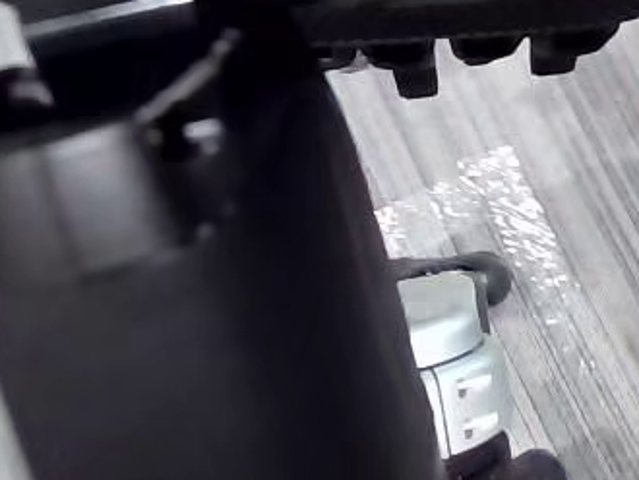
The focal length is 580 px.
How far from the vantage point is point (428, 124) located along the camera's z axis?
2.115 feet

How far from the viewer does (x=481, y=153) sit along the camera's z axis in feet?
2.087

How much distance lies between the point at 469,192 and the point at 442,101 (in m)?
0.108

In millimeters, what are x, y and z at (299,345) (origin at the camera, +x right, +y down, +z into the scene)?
(-2, 12, 68)

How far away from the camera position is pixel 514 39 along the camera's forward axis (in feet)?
0.341

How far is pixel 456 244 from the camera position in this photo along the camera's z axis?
25.55 inches

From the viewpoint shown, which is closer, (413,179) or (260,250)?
(260,250)

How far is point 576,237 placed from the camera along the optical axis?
2.053 feet

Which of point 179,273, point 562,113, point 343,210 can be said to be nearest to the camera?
point 179,273

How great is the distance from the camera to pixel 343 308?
0.246ft

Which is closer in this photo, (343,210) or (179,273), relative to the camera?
(179,273)

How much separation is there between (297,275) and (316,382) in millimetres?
13

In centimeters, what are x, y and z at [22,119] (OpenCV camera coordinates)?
(-2.8, -1.2, 5.8)

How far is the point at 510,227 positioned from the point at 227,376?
24.38 inches

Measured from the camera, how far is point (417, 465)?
3.62 inches

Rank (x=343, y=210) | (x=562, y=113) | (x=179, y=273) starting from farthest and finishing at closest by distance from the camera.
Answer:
1. (x=562, y=113)
2. (x=343, y=210)
3. (x=179, y=273)

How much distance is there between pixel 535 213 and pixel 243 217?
62.5cm

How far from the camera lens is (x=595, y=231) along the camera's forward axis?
62.1 cm

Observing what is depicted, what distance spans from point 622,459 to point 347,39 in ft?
2.305

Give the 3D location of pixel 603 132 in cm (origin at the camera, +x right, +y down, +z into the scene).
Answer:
(31.6, -11.7, 60.9)

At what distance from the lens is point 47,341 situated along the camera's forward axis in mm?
55

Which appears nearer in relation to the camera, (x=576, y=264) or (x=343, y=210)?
(x=343, y=210)
